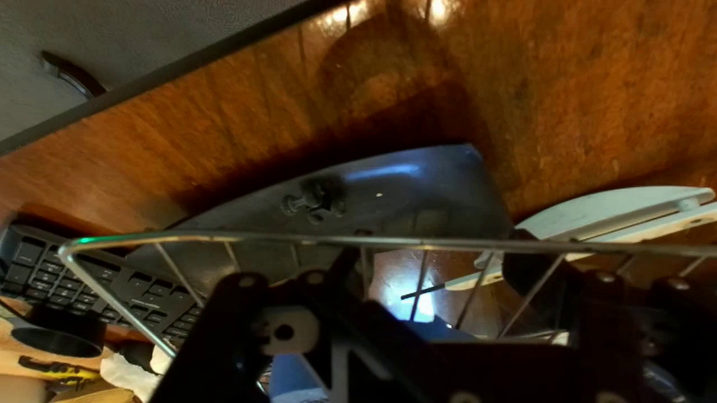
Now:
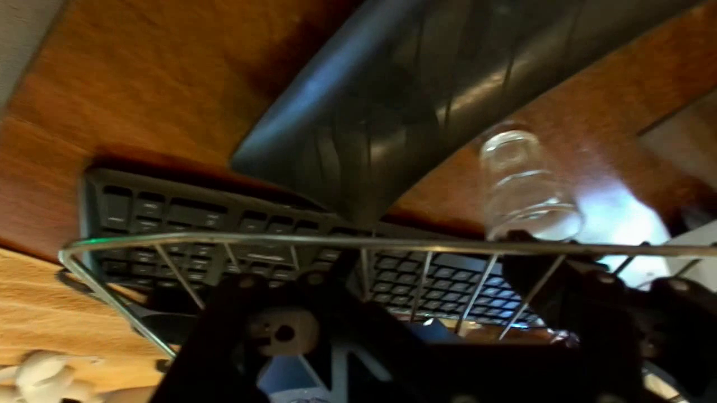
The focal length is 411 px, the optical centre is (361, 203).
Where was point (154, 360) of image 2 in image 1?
[19, 355]
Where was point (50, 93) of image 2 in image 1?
[2, 175]
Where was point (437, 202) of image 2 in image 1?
hidden
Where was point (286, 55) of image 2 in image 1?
[185, 195]
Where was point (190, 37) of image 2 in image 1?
[120, 173]
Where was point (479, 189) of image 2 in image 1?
hidden
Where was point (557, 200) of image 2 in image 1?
hidden
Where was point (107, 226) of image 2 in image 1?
[17, 261]
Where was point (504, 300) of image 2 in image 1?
hidden
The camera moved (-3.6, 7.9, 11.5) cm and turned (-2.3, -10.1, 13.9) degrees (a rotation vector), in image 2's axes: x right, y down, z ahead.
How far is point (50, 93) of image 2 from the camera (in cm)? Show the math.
In image 1: (2, 175)
Lens distortion: small
Corrected for the turn = (2, 175) rotated by (2.3, 10.1, -13.9) degrees = (115, 231)
Shift in y = 231 - 93 = 138 px
Pixels from centre = 231 - 203 = 28 px
Depth = (focal length * move down - pixels from centre * move ahead) / shift = (411 * 7.9 - 28 * 11.5) / 138 = (3246.9 - 322) / 138 = 2924.9 / 138 = 21.2 cm
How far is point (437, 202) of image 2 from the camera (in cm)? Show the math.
In image 1: hidden, so can't triangulate
Estimated depth ~ 31.0 cm
